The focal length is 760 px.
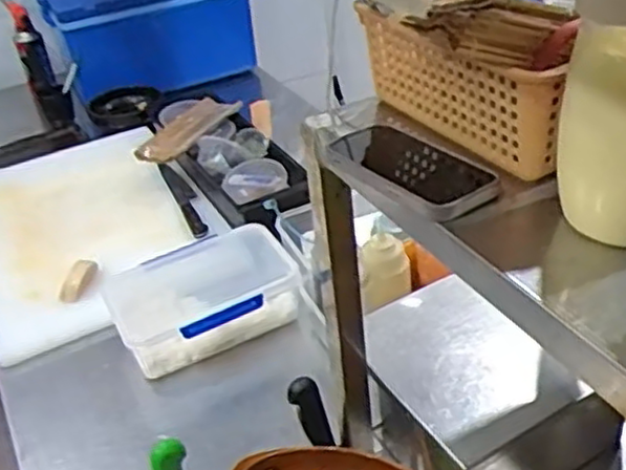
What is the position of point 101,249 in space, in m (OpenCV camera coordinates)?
(-0.335, 0.022, 1.222)

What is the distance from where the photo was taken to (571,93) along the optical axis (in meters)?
0.443

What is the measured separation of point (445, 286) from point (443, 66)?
1.318 feet

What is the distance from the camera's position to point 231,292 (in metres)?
1.081

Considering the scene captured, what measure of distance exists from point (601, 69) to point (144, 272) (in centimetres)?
82.5

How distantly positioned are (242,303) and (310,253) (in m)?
0.137

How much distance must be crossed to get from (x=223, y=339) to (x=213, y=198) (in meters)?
0.372

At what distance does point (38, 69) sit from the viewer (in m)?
1.663

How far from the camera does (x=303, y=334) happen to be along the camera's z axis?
3.523 feet

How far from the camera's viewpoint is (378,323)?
88.0cm

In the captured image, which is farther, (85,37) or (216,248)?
(85,37)

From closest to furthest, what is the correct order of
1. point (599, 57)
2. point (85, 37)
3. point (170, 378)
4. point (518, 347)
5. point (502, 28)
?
point (599, 57)
point (502, 28)
point (518, 347)
point (170, 378)
point (85, 37)

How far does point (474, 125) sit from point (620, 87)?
0.161m

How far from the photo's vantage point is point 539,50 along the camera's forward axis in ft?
1.622

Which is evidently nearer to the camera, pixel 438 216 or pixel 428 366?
pixel 438 216

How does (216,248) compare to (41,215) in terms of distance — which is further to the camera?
(41,215)

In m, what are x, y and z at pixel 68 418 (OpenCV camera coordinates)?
(-0.317, 0.237, 1.012)

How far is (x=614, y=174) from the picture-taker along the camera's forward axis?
1.476 ft

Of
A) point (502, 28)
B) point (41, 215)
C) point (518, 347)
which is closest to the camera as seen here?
point (502, 28)

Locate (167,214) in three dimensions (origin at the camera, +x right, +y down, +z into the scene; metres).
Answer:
(-0.242, -0.034, 1.277)

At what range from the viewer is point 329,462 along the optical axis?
84.7 cm

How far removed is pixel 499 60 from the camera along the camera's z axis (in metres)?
0.483

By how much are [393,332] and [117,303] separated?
1.454ft
